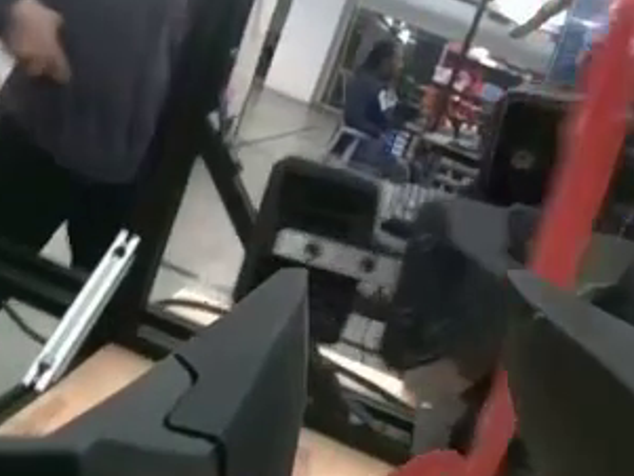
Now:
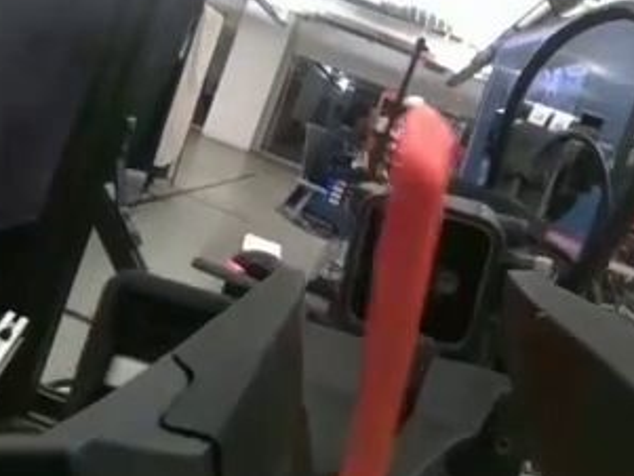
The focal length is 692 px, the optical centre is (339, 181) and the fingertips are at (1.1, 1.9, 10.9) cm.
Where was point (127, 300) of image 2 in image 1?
[291, 182]
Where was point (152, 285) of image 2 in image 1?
[314, 170]
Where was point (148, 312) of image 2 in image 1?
[306, 195]
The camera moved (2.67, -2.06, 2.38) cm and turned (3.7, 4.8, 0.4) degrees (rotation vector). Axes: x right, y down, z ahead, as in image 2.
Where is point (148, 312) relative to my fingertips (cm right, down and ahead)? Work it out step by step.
In image 1: (306, 195)
Lens distortion: small
Without the rotation = (306, 195) rotated by (-3.7, -4.8, -0.4) degrees = (248, 241)
Disparity in x = 248 − 148 = 100 px
Pixels from centre = 248 − 339 = -91 px
Depth = (focal length × move right − pixels from centre × move ahead) ÷ disparity = (692 × 2.67 − (-91) × 2.38) ÷ 100 = (1847.64 − (-216.58)) ÷ 100 = 2064.22 ÷ 100 = 20.6 cm
Right of the camera = (x − centre x) × depth ÷ focal length = (148 − 339) × 20.6 ÷ 692 = -5.7 cm
Down from the camera = (y − centre y) × depth ÷ focal length = (312 − 181) × 20.6 ÷ 692 = 3.9 cm
Offset = (right, down, depth) − fingertips = (-5.7, 3.9, 20.6) − (1.1, 1.9, 10.9) = (-6.8, 2.0, 9.7) cm
Is that point where the fingertips would close? no
